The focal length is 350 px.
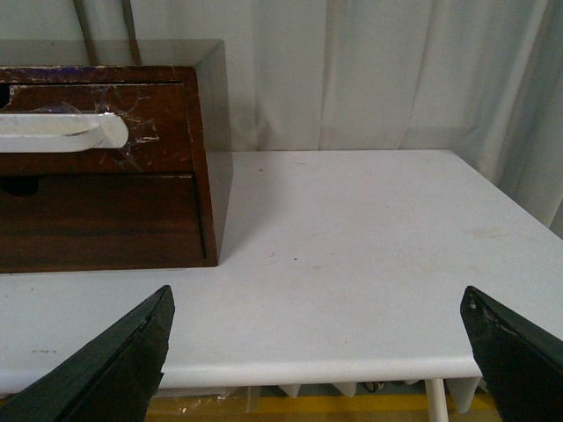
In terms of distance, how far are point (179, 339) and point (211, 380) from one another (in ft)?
0.163

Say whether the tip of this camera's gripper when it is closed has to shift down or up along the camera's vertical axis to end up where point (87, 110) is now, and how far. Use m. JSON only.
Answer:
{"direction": "up", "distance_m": 0.112}

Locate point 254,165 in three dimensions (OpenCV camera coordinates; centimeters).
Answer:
(-5.0, -9.1, 64.6)

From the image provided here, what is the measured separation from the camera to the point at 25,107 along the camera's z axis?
11.51 inches

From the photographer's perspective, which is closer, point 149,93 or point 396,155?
point 149,93

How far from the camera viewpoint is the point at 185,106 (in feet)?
0.981

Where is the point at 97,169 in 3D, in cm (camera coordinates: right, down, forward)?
(-17.1, -4.3, 32.3)

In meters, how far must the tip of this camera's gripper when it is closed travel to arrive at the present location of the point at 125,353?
0.049

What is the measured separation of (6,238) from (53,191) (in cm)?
8.6

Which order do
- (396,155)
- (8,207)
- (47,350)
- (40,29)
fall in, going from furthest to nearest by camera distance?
(396,155), (40,29), (8,207), (47,350)

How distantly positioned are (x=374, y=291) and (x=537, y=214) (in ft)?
1.546

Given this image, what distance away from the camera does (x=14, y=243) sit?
0.362m

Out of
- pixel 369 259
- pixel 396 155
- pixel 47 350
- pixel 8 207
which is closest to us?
pixel 47 350

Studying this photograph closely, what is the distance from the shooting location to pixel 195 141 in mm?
315

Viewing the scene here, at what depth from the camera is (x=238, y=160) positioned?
666 mm

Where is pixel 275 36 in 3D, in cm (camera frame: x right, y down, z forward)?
(-1.0, -29.3, 57.0)

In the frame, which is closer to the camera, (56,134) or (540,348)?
(540,348)

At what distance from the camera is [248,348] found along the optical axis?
12.10 inches

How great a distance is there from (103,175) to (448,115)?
2.003 ft

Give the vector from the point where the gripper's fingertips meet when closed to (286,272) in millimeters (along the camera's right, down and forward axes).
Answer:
(-3, 42, 296)

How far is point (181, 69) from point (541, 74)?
24.67 inches

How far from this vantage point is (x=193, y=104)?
29.9 centimetres

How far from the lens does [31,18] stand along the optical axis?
526mm

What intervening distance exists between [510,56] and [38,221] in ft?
2.420

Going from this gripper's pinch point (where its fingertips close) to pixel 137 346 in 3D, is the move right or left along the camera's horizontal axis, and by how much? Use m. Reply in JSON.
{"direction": "left", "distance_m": 0.041}

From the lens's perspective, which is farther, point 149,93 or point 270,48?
point 270,48

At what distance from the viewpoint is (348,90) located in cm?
62.7
